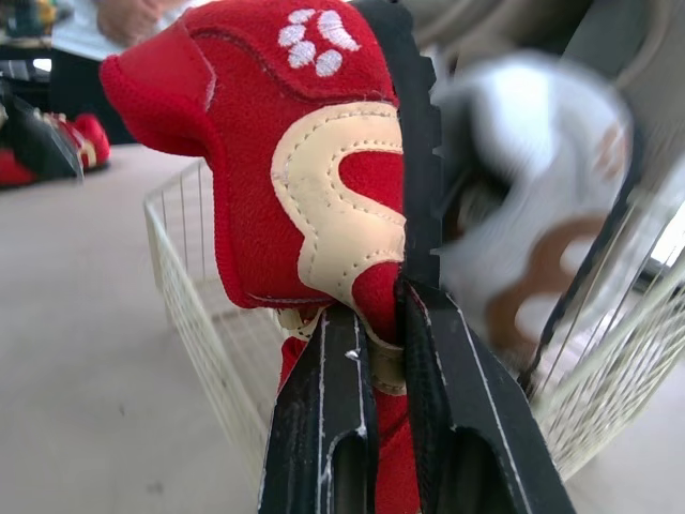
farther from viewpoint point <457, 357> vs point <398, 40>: point <398, 40>
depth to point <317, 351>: 70mm
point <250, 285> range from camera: 88mm
